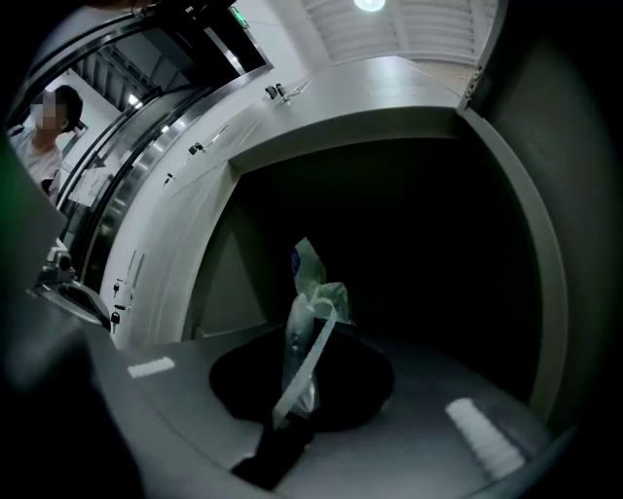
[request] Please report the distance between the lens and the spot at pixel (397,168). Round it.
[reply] 12 centimetres
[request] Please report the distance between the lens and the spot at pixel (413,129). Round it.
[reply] 9 centimetres
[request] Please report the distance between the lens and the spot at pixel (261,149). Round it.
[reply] 14 centimetres
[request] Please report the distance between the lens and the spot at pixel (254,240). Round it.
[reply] 22 centimetres
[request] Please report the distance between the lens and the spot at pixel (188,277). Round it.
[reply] 12 centimetres
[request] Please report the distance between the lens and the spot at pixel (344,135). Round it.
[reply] 11 centimetres
